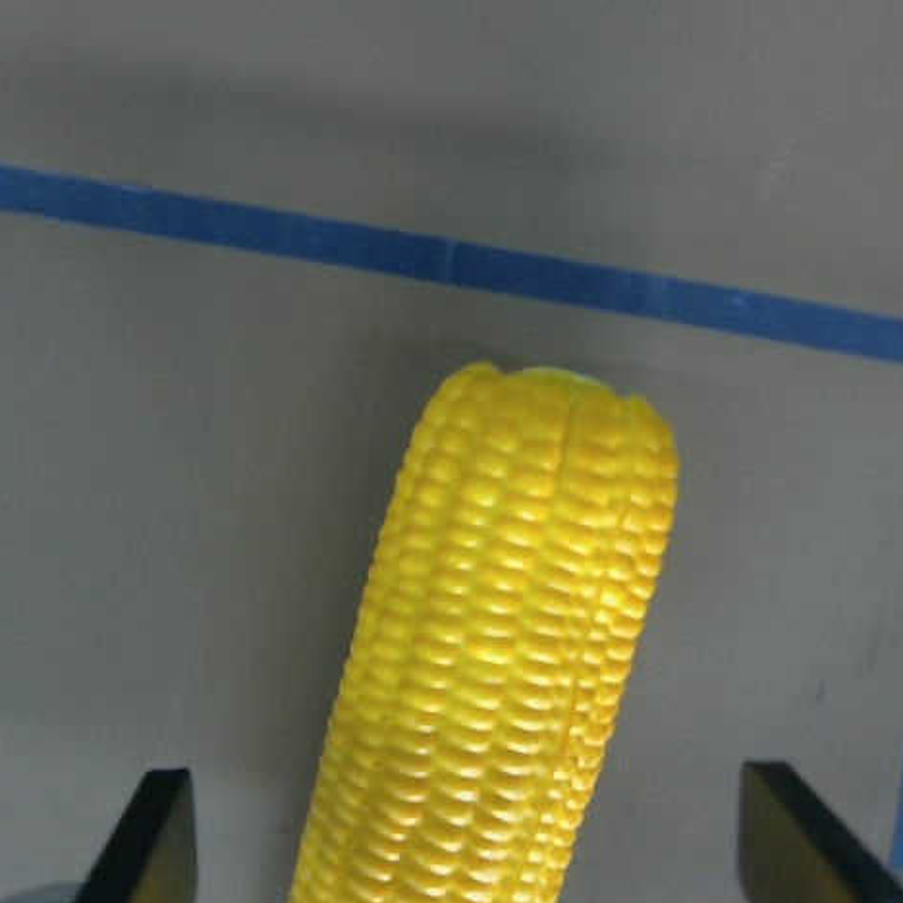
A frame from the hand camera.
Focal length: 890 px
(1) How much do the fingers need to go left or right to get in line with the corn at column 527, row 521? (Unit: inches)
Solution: right by 0.4
